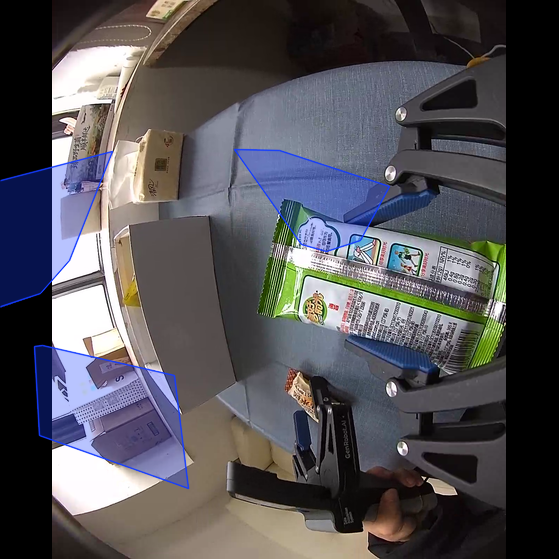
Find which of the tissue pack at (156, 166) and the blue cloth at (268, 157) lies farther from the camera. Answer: tissue pack
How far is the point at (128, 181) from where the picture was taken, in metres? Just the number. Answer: 0.273
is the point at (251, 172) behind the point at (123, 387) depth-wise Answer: nope
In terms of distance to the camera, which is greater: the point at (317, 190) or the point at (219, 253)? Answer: point at (219, 253)
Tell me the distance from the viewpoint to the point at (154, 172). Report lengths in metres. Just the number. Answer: 0.274
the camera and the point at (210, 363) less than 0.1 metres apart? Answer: nope
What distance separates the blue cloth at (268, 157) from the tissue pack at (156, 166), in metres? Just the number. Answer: 0.232
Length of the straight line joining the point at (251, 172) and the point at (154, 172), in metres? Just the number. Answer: 0.209
